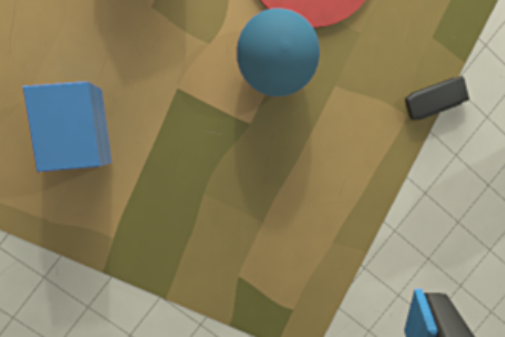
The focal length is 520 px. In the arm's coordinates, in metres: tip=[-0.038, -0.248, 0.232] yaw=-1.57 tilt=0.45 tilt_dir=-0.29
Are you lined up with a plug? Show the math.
Plug: at (436, 98)
Where the gripper would land: (193, 192)
Gap right in the picture ≈ 0.182 m
Gap up in the picture ≈ 0.074 m
Picture right, in the arm's axes = (cos(yaw), sin(yaw)) = (cos(-1.57), sin(-1.57)) = (0.001, -1.000)
Picture up, in the arm's axes = (-sin(yaw), cos(yaw)) = (1.000, 0.001)
Move = gap right × picture right + gap up × picture up = 0.182 × (0.001, -1.000) + 0.074 × (1.000, 0.001) = (0.074, -0.182) m
New position = tip + move = (-0.038, -0.248) + (0.074, -0.182) = (0.036, -0.430) m
Length of the move = √(0.074² + (-0.182)²) = 0.196 m
Lined up (within 0.02 m)? 0.196 ≥ 0.02, so no
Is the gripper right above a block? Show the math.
Block: at (68, 126)
Where the gripper would land: (193, 192)
Gap right in the picture ≈ -0.077 m
Gap up in the picture ≈ 0.045 m
Picture right, in the arm's axes = (cos(yaw), sin(yaw)) = (cos(-1.57), sin(-1.57)) = (0.001, -1.000)
Picture up, in the arm's axes = (-sin(yaw), cos(yaw)) = (1.000, 0.001)
Move = gap right × picture right + gap up × picture up = -0.077 × (0.001, -1.000) + 0.045 × (1.000, 0.001) = (0.045, 0.077) m
New position = tip + move = (-0.038, -0.248) + (0.045, 0.077) = (0.007, -0.171) m
Length of the move = √(0.045² + 0.077²) = 0.089 m
Lined up (within 0.02 m)? 0.089 ≥ 0.02, so no
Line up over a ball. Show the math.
Ball: at (277, 52)
Where the gripper would land: (193, 192)
Gap right in the picture ≈ 0.051 m
Gap up in the picture ≈ 0.094 m
Picture right, in the arm's axes = (cos(yaw), sin(yaw)) = (cos(-1.57), sin(-1.57)) = (0.001, -1.000)
Picture up, in the arm's axes = (-sin(yaw), cos(yaw)) = (1.000, 0.001)
Move = gap right × picture right + gap up × picture up = 0.051 × (0.001, -1.000) + 0.094 × (1.000, 0.001) = (0.094, -0.051) m
New position = tip + move = (-0.038, -0.248) + (0.094, -0.051) = (0.056, -0.299) m
Length of the move = √(0.094² + (-0.051)²) = 0.107 m
Lined up to begin with (within 0.02 m)? 0.107 ≥ 0.02, so no
